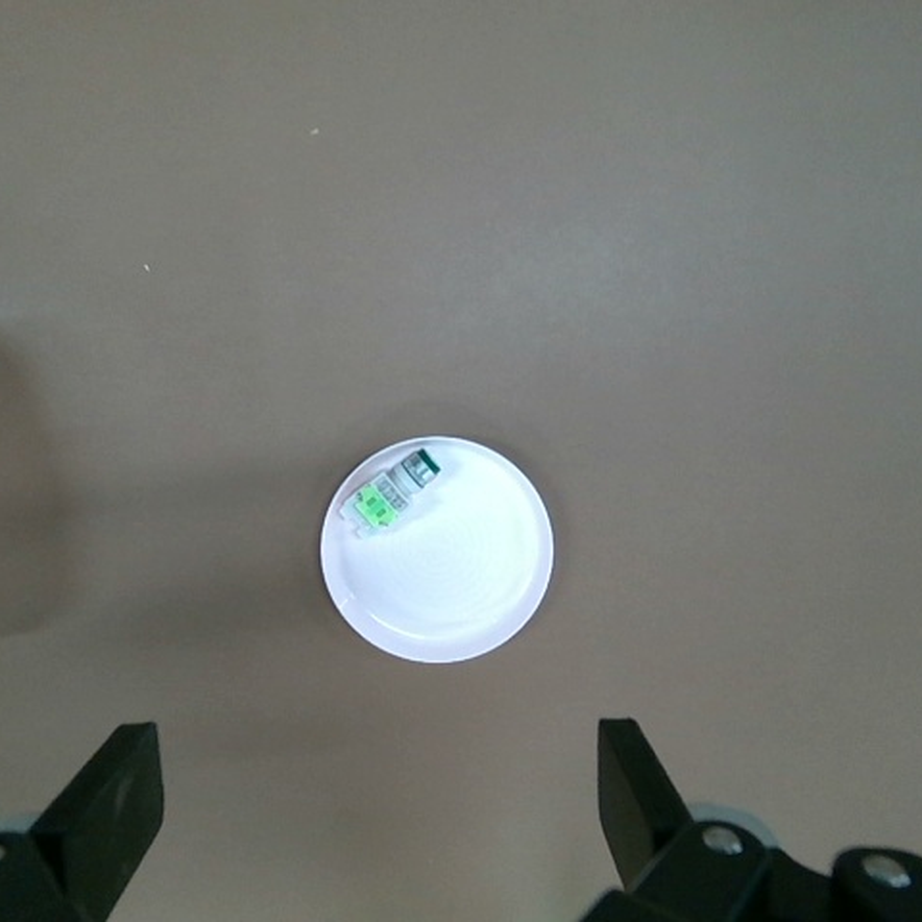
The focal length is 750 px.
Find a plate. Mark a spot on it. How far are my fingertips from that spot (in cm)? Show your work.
Where the fingertips would meet: pixel (380, 734), depth ≈ 16.4 cm
Plate: pixel (444, 586), depth ≈ 60.9 cm
Ahead = object depth − fingertip depth = 60.9 − 16.4 = 44.5 cm
Right of the fingertips ≈ 2.4 cm
Down from the fingertips ≈ 4.1 cm
Distance = √(ahead² + right² + down²) = √(44.5² + 2.4² + 4.1²) = 44.8 cm
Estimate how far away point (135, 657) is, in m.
0.626
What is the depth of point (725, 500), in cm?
59.7
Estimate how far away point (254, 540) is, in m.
0.610
